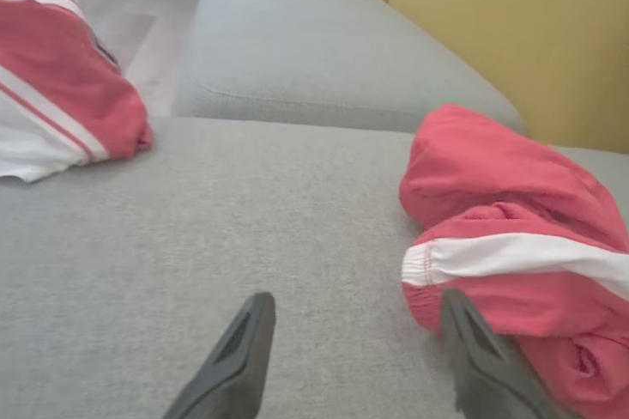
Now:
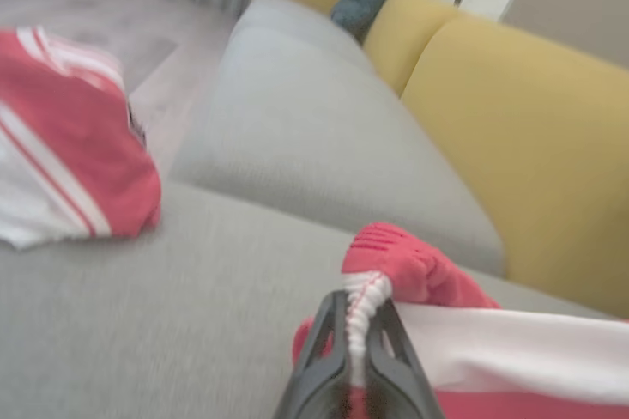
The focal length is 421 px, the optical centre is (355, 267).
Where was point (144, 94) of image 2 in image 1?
[136, 73]
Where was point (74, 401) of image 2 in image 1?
[101, 285]
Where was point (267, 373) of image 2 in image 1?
[277, 240]
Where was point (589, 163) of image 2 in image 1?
out of view
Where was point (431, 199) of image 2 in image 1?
[433, 84]
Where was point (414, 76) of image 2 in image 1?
out of view
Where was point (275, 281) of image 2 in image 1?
[274, 170]
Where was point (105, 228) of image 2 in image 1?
[100, 149]
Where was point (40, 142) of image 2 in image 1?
[16, 77]
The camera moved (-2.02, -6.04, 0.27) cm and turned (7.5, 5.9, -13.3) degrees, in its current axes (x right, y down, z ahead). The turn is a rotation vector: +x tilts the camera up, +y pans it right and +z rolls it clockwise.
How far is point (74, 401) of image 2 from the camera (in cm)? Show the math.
Match in image 1: (101, 285)
Lens distortion: small
Corrected for the turn = (101, 285) rotated by (-7.5, -5.9, 13.3) degrees = (33, 274)
Disparity in y = 274 − 401 = -127 px
Pixels from centre = 274 − 267 = 7 px
Depth = (focal length × move down − pixels from centre × move ahead) / disparity = (421 × (-6.04) − 7 × 0.27) / (-127) = (-2542.84 − 1.89) / (-127) = -2544.73 / (-127) = 20.0 cm
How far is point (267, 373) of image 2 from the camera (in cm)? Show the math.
Match in image 1: (277, 240)
Lens distortion: small
Corrected for the turn = (277, 240) rotated by (-7.5, -5.9, 13.3) degrees = (234, 272)
Disparity in y = 272 − 373 = -101 px
Pixels from centre = 272 − 267 = 5 px
Depth = (focal length × move down − pixels from centre × move ahead) / disparity = (421 × (-6.04) − 5 × 0.27) / (-101) = (-2542.84 − 1.35) / (-101) = -2544.19 / (-101) = 25.2 cm
